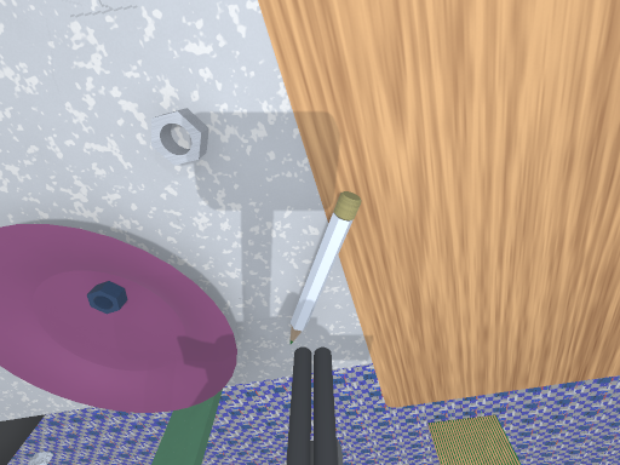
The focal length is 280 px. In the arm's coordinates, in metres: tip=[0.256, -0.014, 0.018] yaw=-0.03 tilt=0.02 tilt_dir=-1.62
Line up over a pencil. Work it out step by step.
Pencil: at (325, 260)
Spot straight below the gripper: (313, 283)
Offset right in the image ≈ 0.006 m
Offset up in the image ≈ 0.015 m
Image right, in the arm's axes = (cos(yaw), sin(yaw)) = (cos(-0.03), sin(-0.03)) = (1.000, -0.030)
Image up, in the arm's axes = (-sin(yaw), cos(yaw)) = (0.030, 1.000)
Move = offset right * image right + offset up * image up = 0.006 * (1.000, -0.030) + 0.015 * (0.030, 1.000) = (0.006, 0.015) m
Goal = tip + move = (0.256, -0.014) + (0.006, 0.015) = (0.262, 0.001) m
Distance to move = sqrt(0.006^2 + 0.015^2) = 0.016 m
Lined up already (within 0.02 m)? 0.016 < 0.02, so yes
